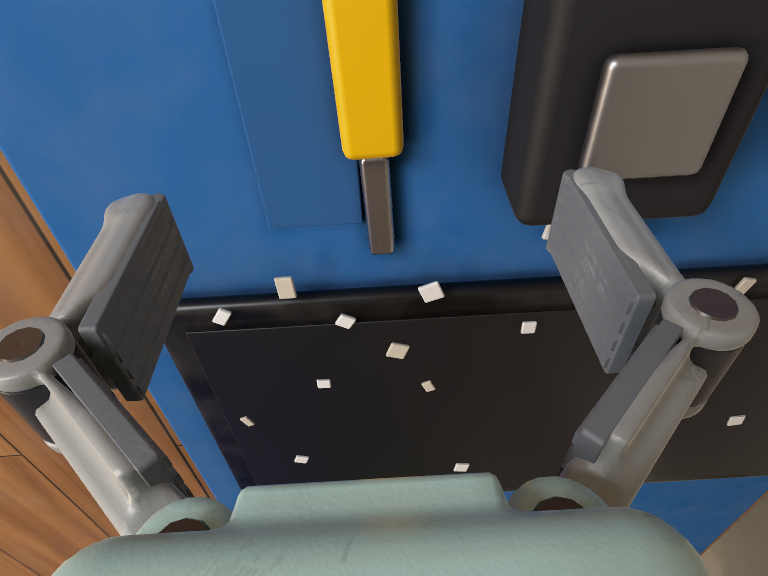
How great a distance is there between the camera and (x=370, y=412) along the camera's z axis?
375 millimetres

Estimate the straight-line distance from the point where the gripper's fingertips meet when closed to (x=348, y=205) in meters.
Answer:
0.133

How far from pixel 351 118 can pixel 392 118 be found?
0.017 metres

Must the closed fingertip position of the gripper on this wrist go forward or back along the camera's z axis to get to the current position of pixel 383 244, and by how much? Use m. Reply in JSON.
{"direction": "forward", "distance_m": 0.140}

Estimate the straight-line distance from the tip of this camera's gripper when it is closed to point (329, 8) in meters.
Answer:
0.104

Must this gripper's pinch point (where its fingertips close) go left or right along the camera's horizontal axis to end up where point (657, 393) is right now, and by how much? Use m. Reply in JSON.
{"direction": "right", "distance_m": 0.047}

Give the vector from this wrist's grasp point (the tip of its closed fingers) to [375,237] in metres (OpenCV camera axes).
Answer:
(0.000, -0.009, 0.137)

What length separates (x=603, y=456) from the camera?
78 mm

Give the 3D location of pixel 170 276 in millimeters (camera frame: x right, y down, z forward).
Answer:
(-52, -3, 126)

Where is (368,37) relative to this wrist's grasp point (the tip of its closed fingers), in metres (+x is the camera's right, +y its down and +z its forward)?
(-0.002, -0.078, 0.064)

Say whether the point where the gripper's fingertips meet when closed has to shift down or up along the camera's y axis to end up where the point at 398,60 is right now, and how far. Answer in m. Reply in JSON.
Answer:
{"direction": "up", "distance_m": 0.073}

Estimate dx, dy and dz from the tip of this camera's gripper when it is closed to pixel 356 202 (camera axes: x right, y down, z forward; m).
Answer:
(-0.010, -0.025, 0.129)

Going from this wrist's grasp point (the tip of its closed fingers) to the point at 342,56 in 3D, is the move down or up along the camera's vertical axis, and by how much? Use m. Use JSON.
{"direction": "up", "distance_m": 0.073}

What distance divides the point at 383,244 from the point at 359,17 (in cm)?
11.3

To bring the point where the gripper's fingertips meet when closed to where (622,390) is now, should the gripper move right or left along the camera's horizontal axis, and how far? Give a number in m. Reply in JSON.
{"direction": "right", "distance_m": 0.041}

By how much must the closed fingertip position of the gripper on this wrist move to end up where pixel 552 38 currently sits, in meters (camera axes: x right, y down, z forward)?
(0.063, -0.069, 0.046)

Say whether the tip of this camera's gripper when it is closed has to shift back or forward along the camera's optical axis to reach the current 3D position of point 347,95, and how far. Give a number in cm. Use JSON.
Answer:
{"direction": "forward", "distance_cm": 7.9}

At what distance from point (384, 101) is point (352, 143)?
2.4cm

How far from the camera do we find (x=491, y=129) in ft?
0.794

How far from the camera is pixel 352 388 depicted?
353mm
